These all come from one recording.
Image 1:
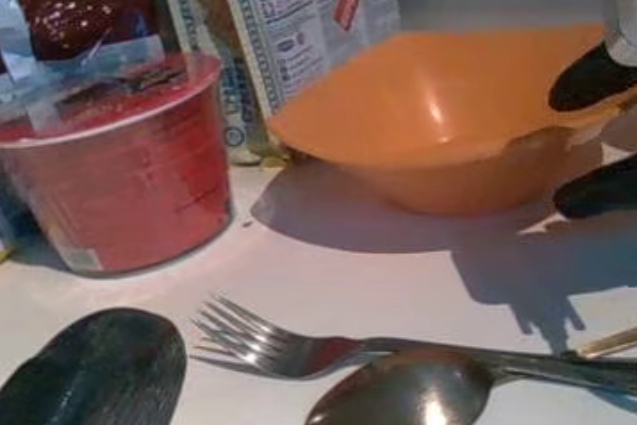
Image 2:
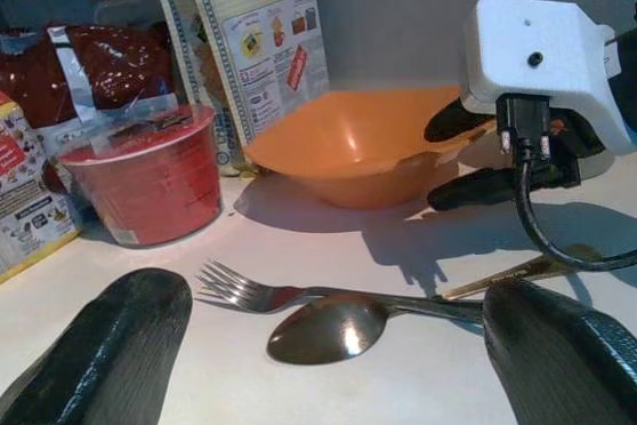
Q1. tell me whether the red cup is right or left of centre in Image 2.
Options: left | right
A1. left

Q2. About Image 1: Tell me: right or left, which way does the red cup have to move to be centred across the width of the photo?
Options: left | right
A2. right

